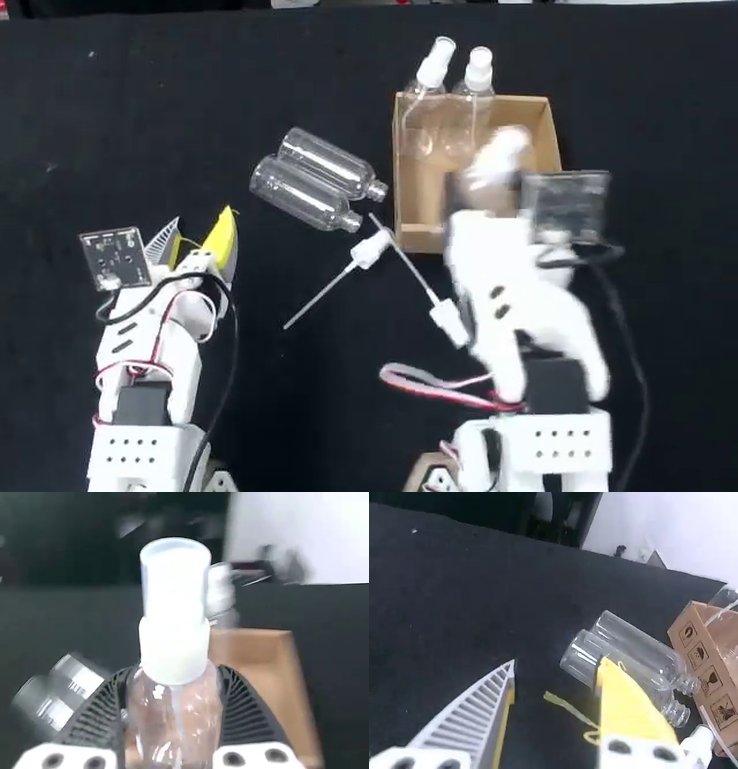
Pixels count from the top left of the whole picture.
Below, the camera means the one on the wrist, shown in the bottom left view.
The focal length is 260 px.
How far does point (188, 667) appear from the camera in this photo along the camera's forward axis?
9.9 centimetres

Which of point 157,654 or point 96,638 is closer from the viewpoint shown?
point 157,654

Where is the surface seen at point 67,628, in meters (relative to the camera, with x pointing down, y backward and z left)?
(0.001, -0.379, 0.164)

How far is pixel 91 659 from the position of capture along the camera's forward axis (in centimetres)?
33.9

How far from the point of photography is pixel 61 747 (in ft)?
0.26

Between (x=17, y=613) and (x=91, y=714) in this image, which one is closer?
(x=91, y=714)

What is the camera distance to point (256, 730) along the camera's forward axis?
0.09m

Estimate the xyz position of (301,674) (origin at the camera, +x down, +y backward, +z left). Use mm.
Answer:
(56, -307, -140)

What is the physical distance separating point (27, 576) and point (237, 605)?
0.67m

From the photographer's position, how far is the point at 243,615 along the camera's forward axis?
0.38 meters

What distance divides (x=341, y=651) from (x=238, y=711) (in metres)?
0.29

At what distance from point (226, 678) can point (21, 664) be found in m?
0.32

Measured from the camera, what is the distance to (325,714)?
0.896 feet

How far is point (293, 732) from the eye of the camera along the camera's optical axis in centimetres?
24.6

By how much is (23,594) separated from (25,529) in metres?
0.34

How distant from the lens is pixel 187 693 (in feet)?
0.34

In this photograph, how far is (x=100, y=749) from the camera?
7.7 cm

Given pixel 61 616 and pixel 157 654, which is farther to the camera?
pixel 61 616

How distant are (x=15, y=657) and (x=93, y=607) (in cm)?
12.4

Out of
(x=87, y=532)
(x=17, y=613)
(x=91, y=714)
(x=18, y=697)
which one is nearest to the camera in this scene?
(x=91, y=714)

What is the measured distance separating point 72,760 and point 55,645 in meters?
0.32

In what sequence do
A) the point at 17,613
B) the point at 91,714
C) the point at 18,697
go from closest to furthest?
the point at 91,714 → the point at 18,697 → the point at 17,613

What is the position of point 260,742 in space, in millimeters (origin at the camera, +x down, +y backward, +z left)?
(36, -82, -25)
